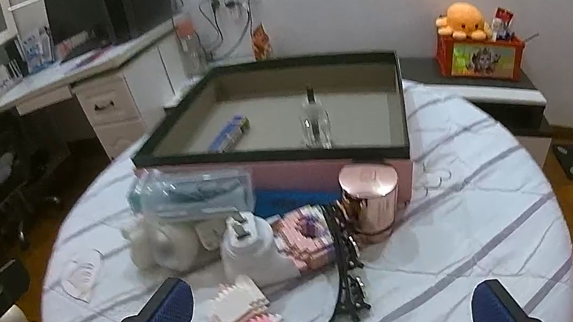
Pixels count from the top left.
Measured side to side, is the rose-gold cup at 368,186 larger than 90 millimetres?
No

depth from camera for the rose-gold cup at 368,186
It's roughly 24.7 centimetres from the lens.

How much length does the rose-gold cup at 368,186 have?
Around 6.3 centimetres, longest side.

